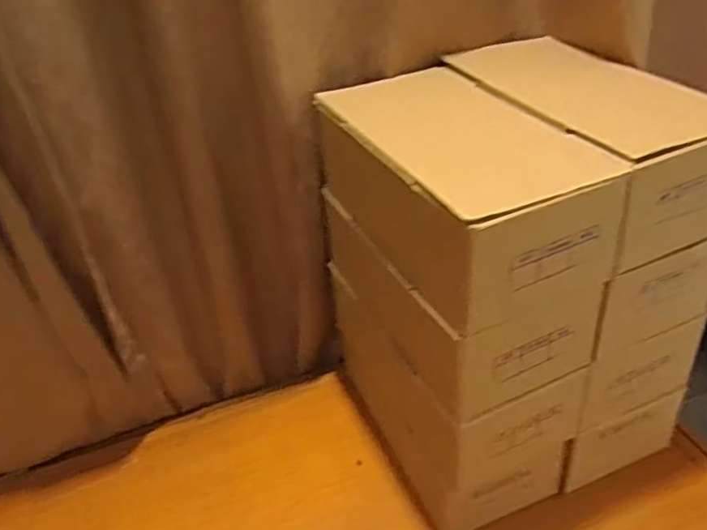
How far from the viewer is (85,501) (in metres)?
0.708

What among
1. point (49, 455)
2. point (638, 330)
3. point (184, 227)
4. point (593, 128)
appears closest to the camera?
point (593, 128)

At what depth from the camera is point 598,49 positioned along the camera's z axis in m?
0.619

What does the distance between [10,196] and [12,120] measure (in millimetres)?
75

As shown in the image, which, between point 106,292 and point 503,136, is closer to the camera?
point 503,136

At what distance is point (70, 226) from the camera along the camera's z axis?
0.543 metres

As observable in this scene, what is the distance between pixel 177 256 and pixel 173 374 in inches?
6.92

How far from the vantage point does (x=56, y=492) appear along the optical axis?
727 mm

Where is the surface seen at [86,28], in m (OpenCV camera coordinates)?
(-0.225, -0.199, 0.512)

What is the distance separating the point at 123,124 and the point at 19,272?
0.570 ft

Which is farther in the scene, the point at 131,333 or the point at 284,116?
the point at 131,333

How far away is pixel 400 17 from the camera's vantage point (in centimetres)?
59.8

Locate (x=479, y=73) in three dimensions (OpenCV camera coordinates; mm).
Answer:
(121, -184, 604)

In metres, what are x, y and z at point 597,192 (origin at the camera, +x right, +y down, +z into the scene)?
(0.171, -0.051, 0.445)

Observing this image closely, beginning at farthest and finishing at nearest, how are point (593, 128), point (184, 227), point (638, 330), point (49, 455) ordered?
point (49, 455), point (184, 227), point (638, 330), point (593, 128)

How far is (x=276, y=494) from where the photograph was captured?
697 mm

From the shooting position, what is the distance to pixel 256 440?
29.61 inches

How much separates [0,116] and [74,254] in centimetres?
14.1

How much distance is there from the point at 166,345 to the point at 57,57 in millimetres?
363

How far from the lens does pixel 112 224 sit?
59.7 cm

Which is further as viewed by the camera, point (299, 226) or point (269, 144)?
point (299, 226)

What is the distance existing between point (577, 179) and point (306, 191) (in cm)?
29.2

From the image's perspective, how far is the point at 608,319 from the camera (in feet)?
1.771
